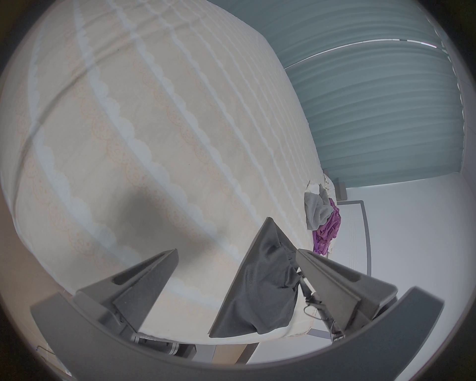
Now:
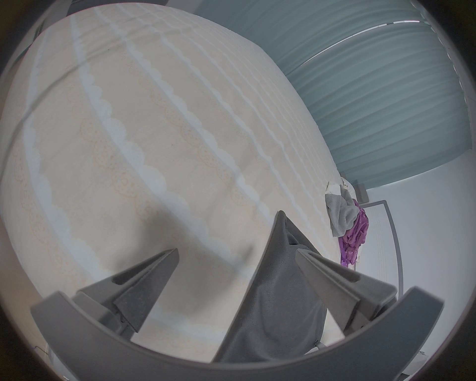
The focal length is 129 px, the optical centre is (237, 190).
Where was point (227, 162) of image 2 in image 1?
[228, 174]
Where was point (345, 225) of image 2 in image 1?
[319, 221]
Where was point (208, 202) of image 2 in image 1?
[215, 209]
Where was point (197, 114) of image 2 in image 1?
[206, 131]
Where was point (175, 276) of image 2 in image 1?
[193, 262]
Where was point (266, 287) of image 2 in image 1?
[251, 268]
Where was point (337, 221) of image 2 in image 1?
[312, 217]
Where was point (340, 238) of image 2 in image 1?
[314, 231]
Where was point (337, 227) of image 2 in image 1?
[312, 222]
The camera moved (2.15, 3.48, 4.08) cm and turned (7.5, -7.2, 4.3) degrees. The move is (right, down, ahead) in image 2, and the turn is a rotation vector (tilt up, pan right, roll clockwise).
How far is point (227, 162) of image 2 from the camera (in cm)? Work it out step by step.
Same point in image 1: (228, 174)
Lens distortion: small
Corrected for the turn = (228, 174) rotated by (-7.5, 7.2, -4.3) degrees = (244, 191)
Shift in y = 191 - 162 = 29 px
Pixels from centre = 191 - 190 = 1 px
Depth = (focal length × move down - pixels from centre × move ahead) / shift = (129 × 3.48 - 1 × 4.08) / 29 = (448.92 - 4.08) / 29 = 444.84 / 29 = 15.3 cm
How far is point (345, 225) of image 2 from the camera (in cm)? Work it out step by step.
Same point in image 1: (319, 221)
Lens distortion: too large to triangulate
Estimated depth ≈ 37.0 cm
